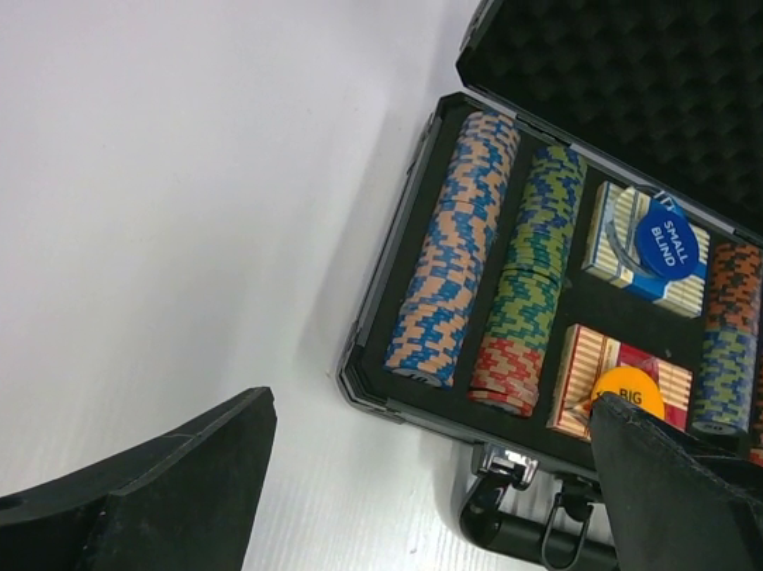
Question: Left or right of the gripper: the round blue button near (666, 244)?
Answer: Right.

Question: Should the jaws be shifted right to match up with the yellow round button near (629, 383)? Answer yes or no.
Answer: Yes.

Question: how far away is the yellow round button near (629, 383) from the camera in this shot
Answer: 32.0cm.

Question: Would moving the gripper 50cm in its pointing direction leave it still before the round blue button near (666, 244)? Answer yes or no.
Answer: No.

